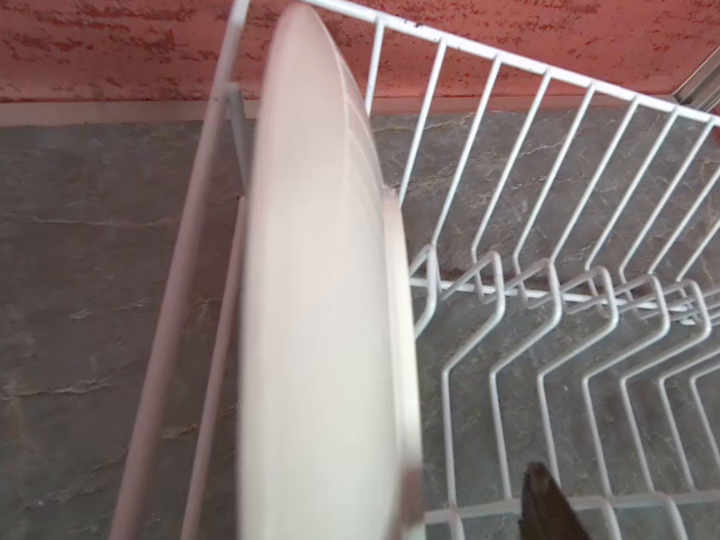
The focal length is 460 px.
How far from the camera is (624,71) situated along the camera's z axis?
1.355 ft

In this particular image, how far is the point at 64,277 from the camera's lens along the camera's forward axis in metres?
0.221

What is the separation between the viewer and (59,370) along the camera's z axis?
205 mm

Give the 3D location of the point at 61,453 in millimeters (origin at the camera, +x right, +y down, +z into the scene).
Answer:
(-105, 61, 193)

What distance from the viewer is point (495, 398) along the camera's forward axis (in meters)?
0.233

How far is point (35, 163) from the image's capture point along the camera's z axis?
24.1cm

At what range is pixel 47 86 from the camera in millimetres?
262

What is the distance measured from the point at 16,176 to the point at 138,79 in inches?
3.07

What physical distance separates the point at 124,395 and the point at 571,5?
358 mm

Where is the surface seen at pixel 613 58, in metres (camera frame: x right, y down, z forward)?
(0.238, -0.186, 0.388)

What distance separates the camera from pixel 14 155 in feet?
0.791

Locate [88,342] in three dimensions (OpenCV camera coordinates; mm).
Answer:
(-107, 26, 211)

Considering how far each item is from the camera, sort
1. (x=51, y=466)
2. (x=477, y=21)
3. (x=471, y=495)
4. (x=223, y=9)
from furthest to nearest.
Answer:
(x=477, y=21) > (x=223, y=9) > (x=471, y=495) > (x=51, y=466)

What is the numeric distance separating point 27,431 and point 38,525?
3.1cm

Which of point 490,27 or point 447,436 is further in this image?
point 490,27

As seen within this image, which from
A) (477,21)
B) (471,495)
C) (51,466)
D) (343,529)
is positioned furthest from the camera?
(477,21)

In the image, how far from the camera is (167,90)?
0.279 metres

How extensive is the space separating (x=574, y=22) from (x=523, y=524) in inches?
14.15

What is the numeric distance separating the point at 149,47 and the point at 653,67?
0.451 meters

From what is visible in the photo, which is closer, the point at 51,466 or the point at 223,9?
the point at 51,466

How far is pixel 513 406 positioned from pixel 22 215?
0.243 metres

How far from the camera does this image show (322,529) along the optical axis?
2.37 inches

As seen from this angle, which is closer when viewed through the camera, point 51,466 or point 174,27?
point 51,466
